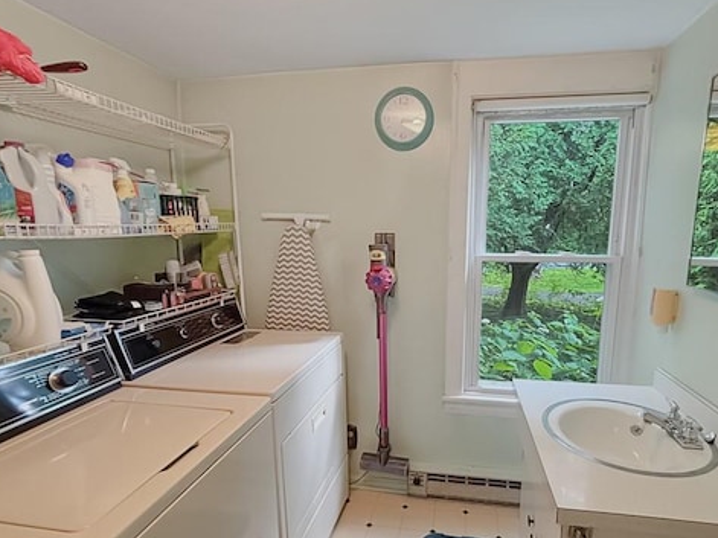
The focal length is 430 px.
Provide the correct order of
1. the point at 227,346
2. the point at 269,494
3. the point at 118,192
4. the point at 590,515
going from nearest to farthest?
1. the point at 590,515
2. the point at 269,494
3. the point at 118,192
4. the point at 227,346

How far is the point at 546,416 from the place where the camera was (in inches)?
53.6

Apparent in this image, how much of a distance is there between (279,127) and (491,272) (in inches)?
49.8

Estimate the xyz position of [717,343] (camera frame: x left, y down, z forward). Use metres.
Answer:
(-1.12, 0.23, 1.24)

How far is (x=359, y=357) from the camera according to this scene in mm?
2230

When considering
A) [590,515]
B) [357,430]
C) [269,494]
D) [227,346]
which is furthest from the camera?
[357,430]

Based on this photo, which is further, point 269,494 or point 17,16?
point 17,16

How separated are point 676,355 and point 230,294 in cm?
192

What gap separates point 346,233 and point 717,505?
1714mm

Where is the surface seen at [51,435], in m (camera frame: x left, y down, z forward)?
(0.75, 0.42, 1.13)

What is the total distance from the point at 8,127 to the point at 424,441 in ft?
6.87

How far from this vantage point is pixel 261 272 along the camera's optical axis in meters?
2.33

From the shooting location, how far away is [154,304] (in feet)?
5.75

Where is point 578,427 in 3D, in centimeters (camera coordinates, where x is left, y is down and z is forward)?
(-77, 55, 141)

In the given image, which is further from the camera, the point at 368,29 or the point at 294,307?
the point at 294,307

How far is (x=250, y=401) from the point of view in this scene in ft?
4.24

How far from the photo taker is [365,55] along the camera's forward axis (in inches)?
76.9

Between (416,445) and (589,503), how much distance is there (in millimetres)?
1330

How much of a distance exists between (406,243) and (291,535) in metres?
1.31

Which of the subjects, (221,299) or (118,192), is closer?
(118,192)

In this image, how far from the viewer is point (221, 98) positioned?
2277 mm

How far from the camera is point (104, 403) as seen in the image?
132 centimetres

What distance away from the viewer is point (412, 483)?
2214 millimetres
